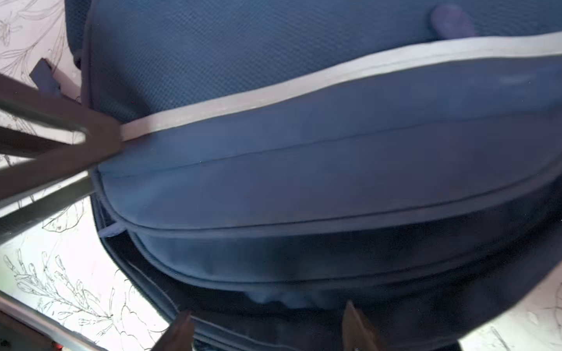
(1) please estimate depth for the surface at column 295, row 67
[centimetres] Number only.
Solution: 12.8
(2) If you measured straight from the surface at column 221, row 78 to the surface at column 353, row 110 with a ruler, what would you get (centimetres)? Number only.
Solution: 6.7
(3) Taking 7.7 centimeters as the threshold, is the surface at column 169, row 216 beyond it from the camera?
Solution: yes
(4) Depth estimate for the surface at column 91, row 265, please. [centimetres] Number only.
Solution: 24.1
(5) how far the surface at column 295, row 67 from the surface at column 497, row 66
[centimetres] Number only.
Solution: 8.3
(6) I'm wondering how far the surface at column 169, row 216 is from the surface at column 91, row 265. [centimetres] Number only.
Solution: 18.4
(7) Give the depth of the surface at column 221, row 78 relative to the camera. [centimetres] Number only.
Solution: 13.3
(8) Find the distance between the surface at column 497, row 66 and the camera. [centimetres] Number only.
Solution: 11.3
